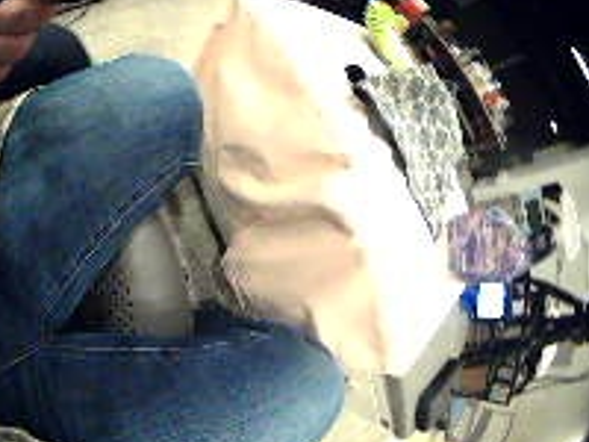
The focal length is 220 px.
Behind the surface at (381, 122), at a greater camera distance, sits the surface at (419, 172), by six centimetres.
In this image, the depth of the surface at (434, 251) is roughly thirty-four centimetres.
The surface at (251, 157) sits thirty-four centimetres from the camera.
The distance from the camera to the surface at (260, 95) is thirty centimetres.
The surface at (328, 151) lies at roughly twenty-seven centimetres from the camera.
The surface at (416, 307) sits twenty-eight centimetres from the camera.
